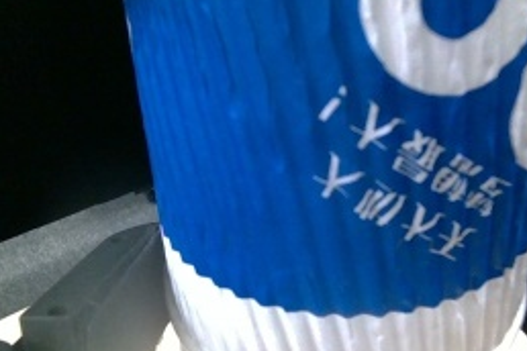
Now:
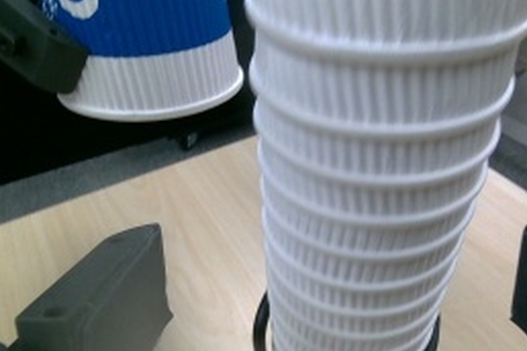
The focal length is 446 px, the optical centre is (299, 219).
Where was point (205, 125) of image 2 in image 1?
hidden
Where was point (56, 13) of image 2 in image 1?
moved
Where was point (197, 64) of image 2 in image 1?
hidden
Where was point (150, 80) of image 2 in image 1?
hidden
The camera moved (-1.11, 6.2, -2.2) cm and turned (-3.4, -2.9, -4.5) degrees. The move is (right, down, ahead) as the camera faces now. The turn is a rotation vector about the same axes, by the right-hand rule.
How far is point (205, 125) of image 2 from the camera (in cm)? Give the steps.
Match in image 1: hidden, so can't triangulate
Depth: about 168.0 cm
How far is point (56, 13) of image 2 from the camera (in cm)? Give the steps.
Match in image 1: it moved, so can't triangulate
Depth: about 15.6 cm
